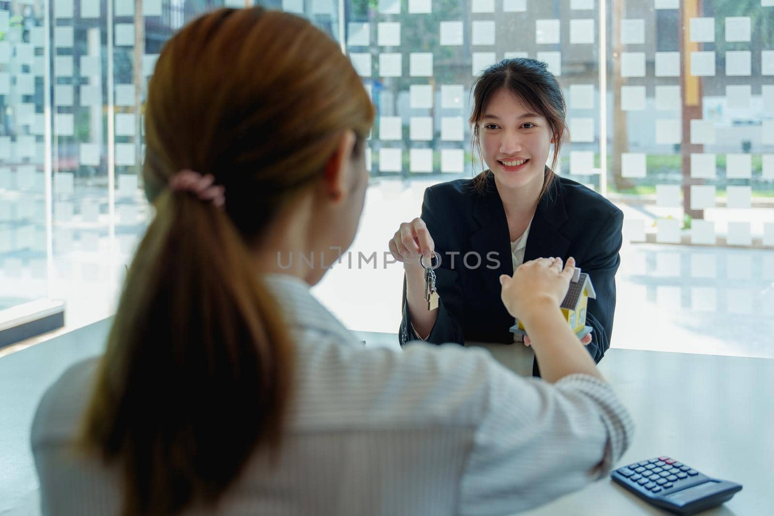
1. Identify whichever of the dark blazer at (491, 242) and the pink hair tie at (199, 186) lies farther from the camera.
The dark blazer
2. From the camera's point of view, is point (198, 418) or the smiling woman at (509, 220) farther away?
The smiling woman at (509, 220)
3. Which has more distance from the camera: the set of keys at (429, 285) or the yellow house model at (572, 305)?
The set of keys
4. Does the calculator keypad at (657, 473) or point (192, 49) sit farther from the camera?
The calculator keypad at (657, 473)
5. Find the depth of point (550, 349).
Around 1.16 m
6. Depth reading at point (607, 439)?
Around 1.09 m
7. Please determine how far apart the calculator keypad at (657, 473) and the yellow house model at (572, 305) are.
Around 0.25 m
